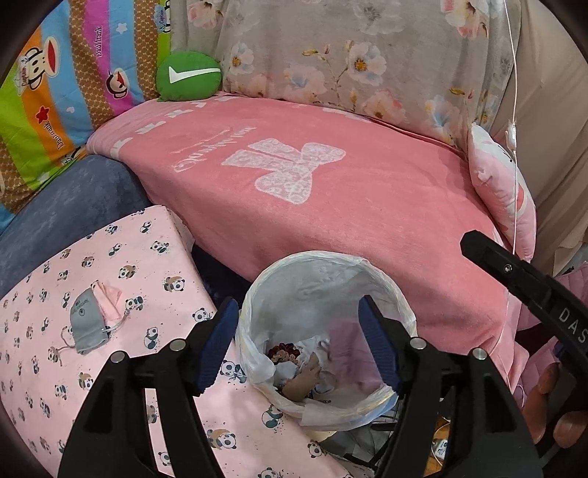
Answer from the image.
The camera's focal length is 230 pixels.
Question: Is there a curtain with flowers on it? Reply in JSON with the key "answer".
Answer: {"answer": "yes"}

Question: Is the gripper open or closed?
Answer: It is open.

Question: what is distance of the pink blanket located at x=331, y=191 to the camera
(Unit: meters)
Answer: ~0.428 m

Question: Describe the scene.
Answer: A black gripper is held over a white lined bin with some crumpled items inside, next to a pink surface printed with pandas. Behind it is a large pink cover with a bow design, with a green cushion and a pink pillow near its edges. Floral and brightly coloured patterned fabrics hang in the background.

